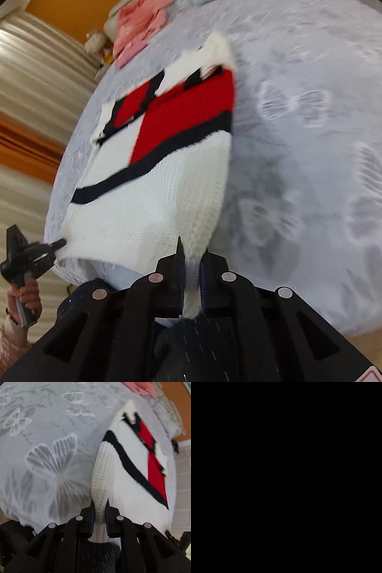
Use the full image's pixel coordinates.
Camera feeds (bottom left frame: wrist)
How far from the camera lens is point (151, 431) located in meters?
0.48

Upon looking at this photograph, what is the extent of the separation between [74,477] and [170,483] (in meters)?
0.84

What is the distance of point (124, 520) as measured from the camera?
2.74 inches

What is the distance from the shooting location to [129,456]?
23.8 centimetres

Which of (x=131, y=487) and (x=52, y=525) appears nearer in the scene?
(x=52, y=525)

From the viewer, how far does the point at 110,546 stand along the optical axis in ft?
0.55

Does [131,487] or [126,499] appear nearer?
[126,499]

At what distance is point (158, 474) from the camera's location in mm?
378

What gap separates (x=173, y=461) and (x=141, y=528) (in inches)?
54.82

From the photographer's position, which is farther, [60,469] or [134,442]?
[134,442]

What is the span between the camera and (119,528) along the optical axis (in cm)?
6.6

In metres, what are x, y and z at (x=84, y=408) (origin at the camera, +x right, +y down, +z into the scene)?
(-0.032, -0.185, 0.192)

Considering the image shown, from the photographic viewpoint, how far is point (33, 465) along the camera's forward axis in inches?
4.93

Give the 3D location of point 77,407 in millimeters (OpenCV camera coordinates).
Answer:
(-51, -181, 180)

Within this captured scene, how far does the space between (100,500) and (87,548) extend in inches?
4.91

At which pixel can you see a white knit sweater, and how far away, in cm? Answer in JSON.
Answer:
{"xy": [122, 473], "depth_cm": 19.9}

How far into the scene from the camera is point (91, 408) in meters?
0.21

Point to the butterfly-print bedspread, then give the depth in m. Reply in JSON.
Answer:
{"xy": [41, 440], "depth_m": 0.134}

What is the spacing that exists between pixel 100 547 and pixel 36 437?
0.851 feet
